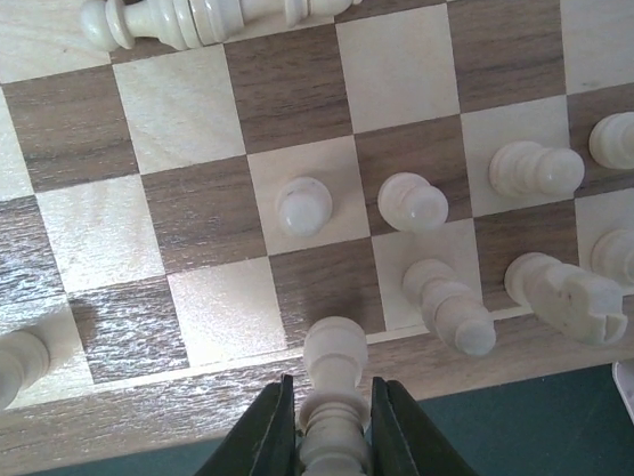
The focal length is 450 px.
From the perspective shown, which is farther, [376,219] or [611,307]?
[376,219]

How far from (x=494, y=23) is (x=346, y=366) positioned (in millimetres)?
100

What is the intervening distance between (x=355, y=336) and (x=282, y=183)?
0.047 meters

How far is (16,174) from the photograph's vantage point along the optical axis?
4.92 inches

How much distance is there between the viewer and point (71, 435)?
0.457 ft

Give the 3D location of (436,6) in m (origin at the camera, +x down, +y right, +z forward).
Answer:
(-0.062, 0.032, 0.120)

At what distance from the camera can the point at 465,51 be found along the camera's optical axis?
122 millimetres

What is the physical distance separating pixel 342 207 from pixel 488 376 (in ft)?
0.233

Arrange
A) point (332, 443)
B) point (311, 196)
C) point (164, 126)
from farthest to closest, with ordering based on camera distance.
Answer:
point (164, 126), point (311, 196), point (332, 443)

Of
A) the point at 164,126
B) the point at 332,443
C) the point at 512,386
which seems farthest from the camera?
the point at 512,386

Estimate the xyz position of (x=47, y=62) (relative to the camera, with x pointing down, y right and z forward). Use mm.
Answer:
(-47, -72, 120)

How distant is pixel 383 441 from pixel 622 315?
0.064 metres

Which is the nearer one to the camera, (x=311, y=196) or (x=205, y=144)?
(x=311, y=196)

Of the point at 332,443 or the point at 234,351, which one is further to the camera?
the point at 234,351

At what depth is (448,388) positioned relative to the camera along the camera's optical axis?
139mm

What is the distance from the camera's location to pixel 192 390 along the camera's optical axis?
0.138 metres

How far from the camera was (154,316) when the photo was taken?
13.3cm

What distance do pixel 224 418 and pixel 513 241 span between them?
0.105 meters

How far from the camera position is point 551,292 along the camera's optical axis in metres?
0.111

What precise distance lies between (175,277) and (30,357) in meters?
0.047

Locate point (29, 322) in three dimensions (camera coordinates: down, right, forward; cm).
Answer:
(2.5, -8.6, 13.3)

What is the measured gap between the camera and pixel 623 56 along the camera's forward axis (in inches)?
4.86

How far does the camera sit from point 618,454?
0.172 meters
